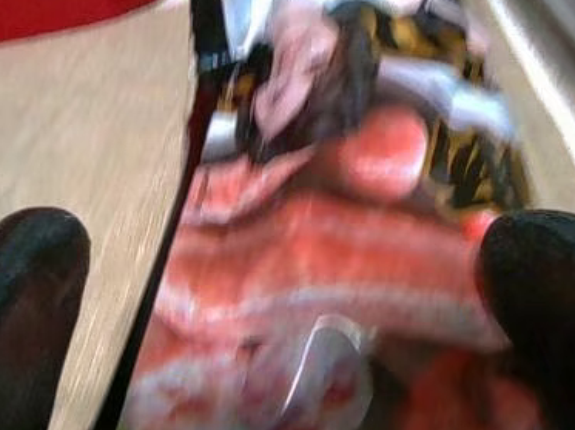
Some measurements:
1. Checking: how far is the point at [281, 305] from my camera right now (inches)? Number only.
4.1
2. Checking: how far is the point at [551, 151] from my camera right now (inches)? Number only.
6.4
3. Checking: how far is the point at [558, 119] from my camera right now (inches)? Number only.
6.7
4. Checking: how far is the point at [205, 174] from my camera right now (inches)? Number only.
5.3
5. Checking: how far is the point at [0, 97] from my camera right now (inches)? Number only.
10.6
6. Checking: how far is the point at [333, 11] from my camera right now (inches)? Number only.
5.5
